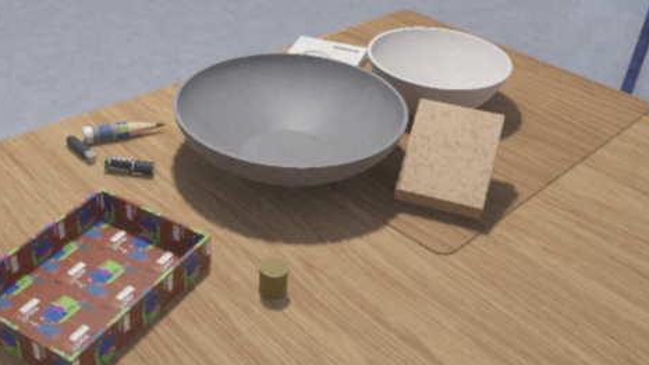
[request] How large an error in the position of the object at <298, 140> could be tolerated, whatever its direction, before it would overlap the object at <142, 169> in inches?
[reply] 1.7
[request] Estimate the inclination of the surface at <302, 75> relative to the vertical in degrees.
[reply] 37
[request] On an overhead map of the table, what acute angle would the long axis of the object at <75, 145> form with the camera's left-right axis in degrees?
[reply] 45
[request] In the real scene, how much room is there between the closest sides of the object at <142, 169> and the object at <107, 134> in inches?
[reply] 1.6
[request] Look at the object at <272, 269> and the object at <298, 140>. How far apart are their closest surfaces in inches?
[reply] 3.2
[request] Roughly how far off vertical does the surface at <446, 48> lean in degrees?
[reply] 28
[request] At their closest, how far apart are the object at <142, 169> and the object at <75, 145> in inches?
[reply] 0.6
